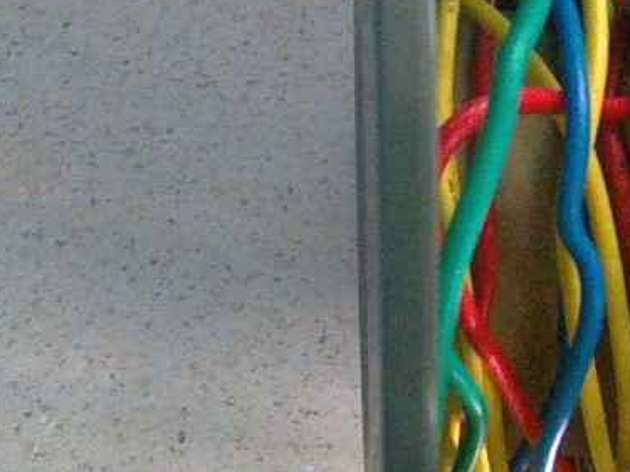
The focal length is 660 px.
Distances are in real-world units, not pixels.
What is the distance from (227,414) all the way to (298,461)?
0.136ft

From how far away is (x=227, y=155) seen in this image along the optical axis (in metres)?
0.362

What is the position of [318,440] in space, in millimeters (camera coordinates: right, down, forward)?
(2, 102, 321)

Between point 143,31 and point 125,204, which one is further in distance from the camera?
point 143,31

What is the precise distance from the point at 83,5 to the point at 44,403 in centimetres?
20.5

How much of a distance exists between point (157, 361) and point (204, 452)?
0.048 meters

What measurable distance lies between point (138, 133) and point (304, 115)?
93mm

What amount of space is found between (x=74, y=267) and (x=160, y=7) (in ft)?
0.511

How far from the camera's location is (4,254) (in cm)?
30.9

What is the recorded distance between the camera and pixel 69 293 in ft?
1.021

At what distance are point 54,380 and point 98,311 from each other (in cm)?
3.6

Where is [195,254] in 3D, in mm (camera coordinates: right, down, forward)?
(-58, 10, 337)

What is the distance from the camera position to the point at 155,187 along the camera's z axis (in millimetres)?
343

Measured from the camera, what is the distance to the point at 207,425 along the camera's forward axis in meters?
0.308

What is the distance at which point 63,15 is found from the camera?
1.184ft

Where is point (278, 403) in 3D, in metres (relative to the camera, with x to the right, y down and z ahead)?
(-0.018, 0.083, 0.321)

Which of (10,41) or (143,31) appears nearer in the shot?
(10,41)

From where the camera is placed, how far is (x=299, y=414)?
0.323 m

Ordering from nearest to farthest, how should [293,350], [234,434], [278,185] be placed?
[234,434], [293,350], [278,185]

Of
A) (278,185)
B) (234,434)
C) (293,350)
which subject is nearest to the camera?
(234,434)

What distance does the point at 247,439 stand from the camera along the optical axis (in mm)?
311

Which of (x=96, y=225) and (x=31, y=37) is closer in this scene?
(x=96, y=225)

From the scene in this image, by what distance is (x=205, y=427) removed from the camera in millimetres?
307
